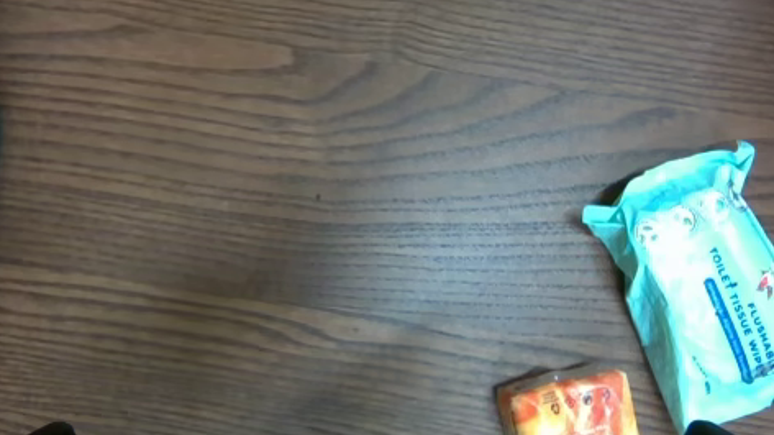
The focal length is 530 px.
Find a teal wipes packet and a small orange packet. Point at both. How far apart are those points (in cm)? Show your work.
Teal wipes packet: pixel (727, 322), depth ≈ 22.5 cm
Small orange packet: pixel (566, 409), depth ≈ 22.3 cm
Gap in the image plane ≈ 7.9 cm
Depth gap = 22.5 - 22.3 = 0.2 cm
Total distance = sqrt(gap in the image plane^2 + depth gap^2) = sqrt(7.9^2 + 0.2^2) = 7.9 cm
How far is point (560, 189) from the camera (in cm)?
25.5
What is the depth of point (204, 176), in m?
0.253
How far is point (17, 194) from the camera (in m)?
0.252
